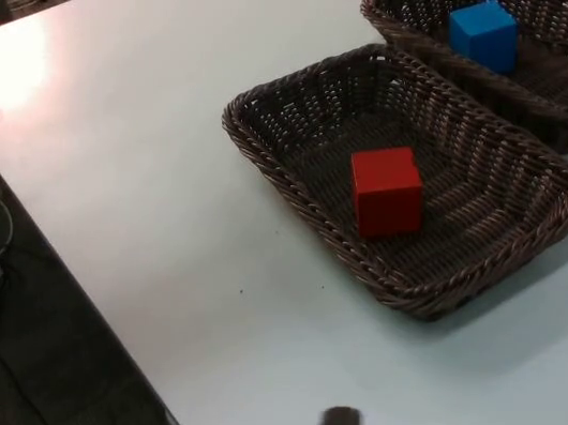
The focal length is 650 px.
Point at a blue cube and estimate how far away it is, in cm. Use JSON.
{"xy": [483, 31], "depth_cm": 62.8}
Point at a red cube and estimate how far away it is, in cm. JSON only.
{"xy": [388, 186], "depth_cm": 49.8}
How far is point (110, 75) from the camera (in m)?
0.740
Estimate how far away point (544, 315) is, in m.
0.484
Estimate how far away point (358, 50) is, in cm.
62.8
